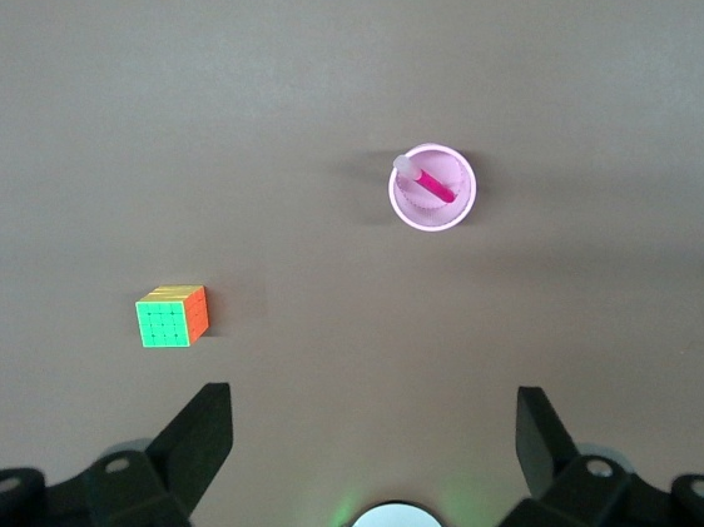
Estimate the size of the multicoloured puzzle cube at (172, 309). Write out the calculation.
Actual span ~ 7.7 cm
Edges: (172, 286), (172, 346)
Apparent span = 346 - 286 = 60 px
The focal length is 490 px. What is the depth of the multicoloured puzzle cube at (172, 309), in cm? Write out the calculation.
Distance from the camera = focal length * actual span / apparent span = 490 * 7.7 / 60 = 62.9 cm
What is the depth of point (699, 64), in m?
0.557
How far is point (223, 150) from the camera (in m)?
0.592
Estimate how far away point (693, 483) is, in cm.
9.9
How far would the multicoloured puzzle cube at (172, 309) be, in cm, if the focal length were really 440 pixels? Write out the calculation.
Distance from the camera = focal length * actual span / apparent span = 440 * 7.7 / 60 = 56.5 cm
